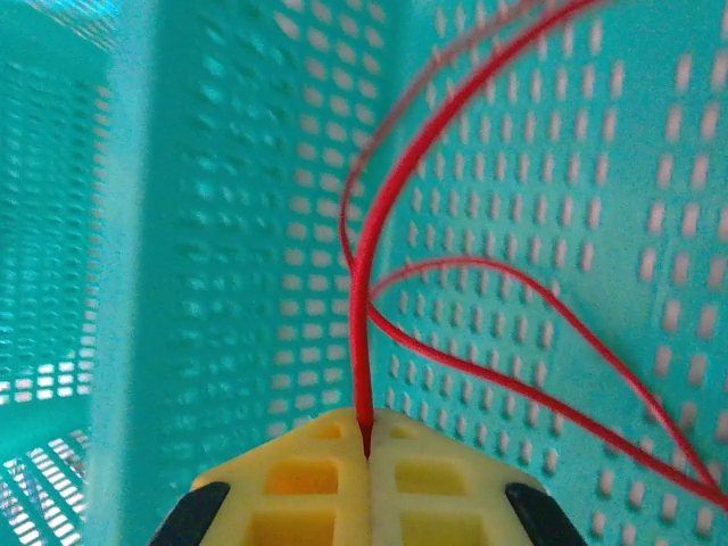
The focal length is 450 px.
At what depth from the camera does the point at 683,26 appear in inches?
5.37

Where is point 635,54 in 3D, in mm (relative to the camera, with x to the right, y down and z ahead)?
(89, -71, 144)

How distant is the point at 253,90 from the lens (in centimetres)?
15.9

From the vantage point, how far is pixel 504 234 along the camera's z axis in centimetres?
17.1

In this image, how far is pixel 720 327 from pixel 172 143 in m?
0.18

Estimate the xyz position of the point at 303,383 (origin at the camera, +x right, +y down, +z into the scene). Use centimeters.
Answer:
(-2.6, 4.9, 19.6)

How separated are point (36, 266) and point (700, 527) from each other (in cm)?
41.5

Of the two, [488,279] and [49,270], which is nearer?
[488,279]

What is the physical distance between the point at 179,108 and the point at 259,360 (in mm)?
97

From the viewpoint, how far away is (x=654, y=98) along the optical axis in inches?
5.56

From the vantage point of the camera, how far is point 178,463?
16.2 centimetres

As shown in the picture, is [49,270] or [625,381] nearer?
[625,381]

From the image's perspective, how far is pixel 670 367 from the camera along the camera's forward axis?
139mm

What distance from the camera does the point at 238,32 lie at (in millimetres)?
152

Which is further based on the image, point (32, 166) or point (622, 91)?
point (32, 166)

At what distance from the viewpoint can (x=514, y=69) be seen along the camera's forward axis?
6.62 inches

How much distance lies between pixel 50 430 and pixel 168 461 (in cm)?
26.4
